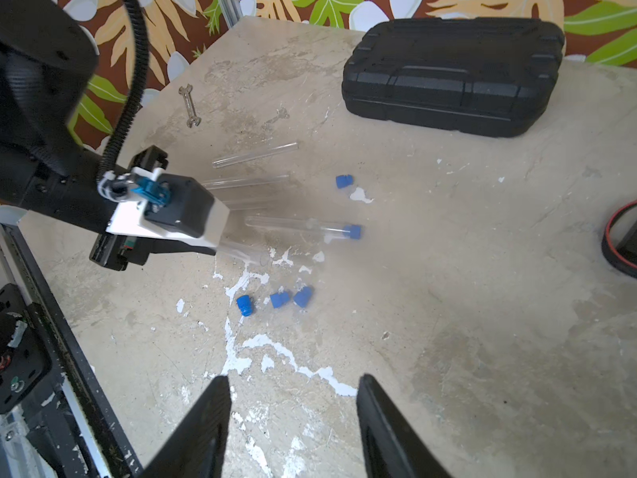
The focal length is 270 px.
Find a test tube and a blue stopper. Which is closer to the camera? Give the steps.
Test tube: pixel (230, 160), depth ≈ 45.9 cm
Blue stopper: pixel (302, 296), depth ≈ 30.4 cm
Depths: 30.4 < 45.9
Closer: blue stopper
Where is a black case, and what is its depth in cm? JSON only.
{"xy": [466, 75], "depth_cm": 31.8}
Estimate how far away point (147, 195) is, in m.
0.17
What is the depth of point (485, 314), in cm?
26.0
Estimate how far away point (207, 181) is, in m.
0.44
